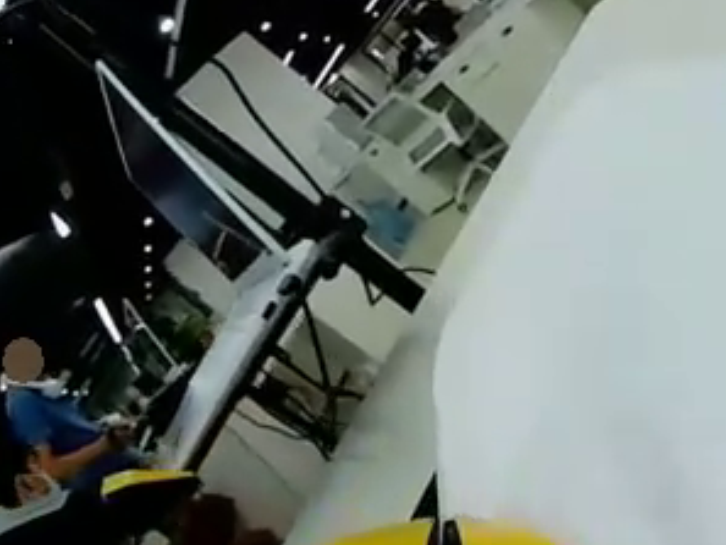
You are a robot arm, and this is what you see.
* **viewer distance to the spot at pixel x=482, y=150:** 313 cm
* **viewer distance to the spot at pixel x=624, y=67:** 48 cm
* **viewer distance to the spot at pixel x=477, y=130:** 305 cm
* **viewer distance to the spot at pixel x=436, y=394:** 36 cm
